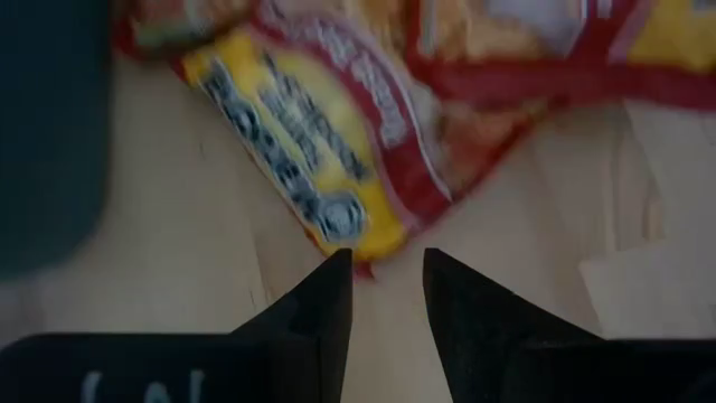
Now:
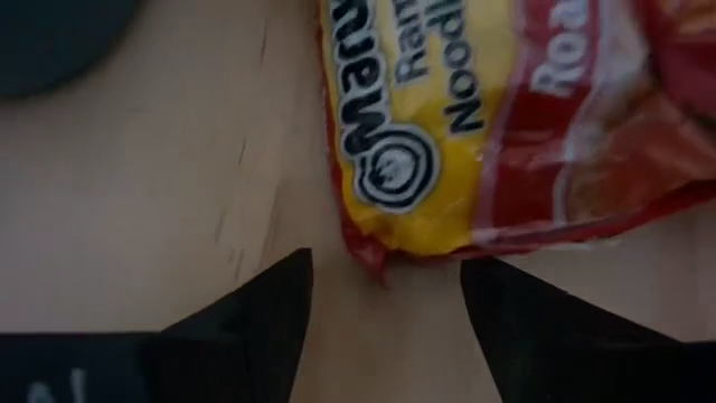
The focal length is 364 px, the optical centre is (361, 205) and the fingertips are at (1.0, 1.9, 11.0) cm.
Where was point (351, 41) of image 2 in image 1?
[272, 156]
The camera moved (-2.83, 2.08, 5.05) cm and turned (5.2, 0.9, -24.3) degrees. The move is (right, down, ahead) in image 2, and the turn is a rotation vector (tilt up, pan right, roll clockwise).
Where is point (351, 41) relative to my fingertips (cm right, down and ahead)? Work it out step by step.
Match in image 1: (272, 156)
Lens distortion: small
With the camera's turn undone = (272, 156) rotated by (-5.2, -0.9, 24.3) degrees = (288, 155)
Shift in y = 155 - 41 = 114 px
Pixels from centre = 155 - 205 = -50 px
Depth = (focal length * move down - pixels from centre * move ahead) / shift = (364 * 2.08 - (-50) * 5.05) / 114 = (757.12 - (-252.5)) / 114 = 1009.62 / 114 = 8.9 cm
Right of the camera = (x - centre x) * depth / focal length = (351 - 361) * 8.9 / 364 = -0.2 cm
Down from the camera = (y - centre y) * depth / focal length = (41 - 205) * 8.9 / 364 = -4.0 cm
From the fingertips = (right, down, depth) - fingertips = (-0.2, -4.0, 8.9) - (1.0, 1.9, 11.0) = (-1.2, -5.9, -2.1) cm
Between the fingers? no
